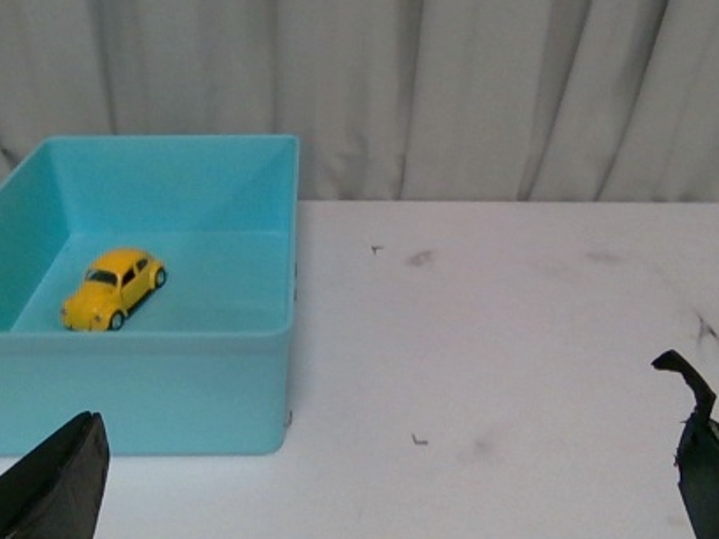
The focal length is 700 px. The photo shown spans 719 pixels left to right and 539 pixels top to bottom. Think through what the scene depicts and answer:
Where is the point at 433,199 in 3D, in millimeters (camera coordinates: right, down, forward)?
(72, -70, 701)

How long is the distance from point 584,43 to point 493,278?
0.22 m

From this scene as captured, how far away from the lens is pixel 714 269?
671 millimetres

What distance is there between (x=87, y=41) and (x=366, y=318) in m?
0.34

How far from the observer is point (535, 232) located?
0.73 metres

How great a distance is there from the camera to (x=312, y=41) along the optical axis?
613mm

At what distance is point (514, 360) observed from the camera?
536 mm

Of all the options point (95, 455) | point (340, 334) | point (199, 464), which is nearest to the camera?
point (95, 455)

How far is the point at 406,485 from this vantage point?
1.397 feet

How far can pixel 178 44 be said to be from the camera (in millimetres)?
613

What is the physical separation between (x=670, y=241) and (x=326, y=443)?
45.0 centimetres

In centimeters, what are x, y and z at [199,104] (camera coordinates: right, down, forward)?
(-14.8, -15.3, 64.2)

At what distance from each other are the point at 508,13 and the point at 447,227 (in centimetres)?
22.1

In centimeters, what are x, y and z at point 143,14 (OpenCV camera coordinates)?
(-18.8, -22.2, 59.9)

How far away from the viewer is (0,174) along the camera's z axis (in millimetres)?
667

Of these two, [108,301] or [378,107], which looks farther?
[378,107]

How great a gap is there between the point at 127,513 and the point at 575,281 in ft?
1.42

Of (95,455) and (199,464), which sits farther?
(199,464)

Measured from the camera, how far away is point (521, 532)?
1.311 feet

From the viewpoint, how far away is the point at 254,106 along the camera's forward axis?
645mm

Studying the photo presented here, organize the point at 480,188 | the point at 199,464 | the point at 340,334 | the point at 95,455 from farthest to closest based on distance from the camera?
the point at 480,188, the point at 340,334, the point at 199,464, the point at 95,455
